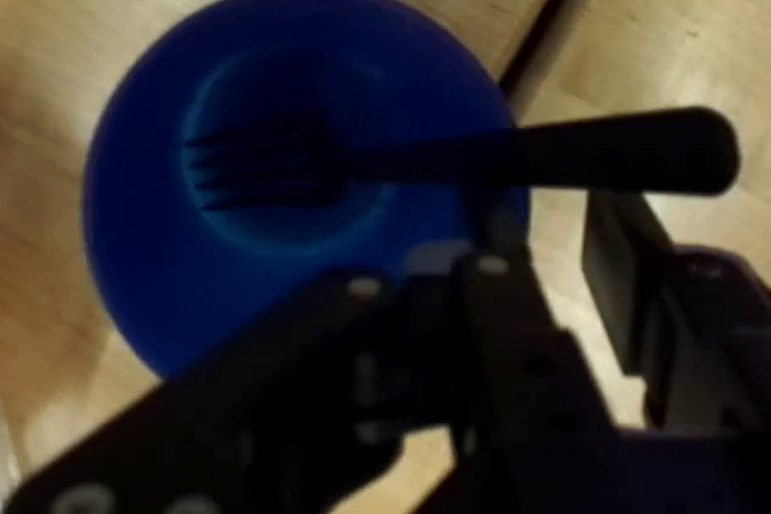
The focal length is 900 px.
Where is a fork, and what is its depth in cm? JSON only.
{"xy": [273, 160], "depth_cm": 17.7}
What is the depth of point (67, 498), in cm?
8.3
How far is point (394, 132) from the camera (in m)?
0.177
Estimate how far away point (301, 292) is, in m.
0.120
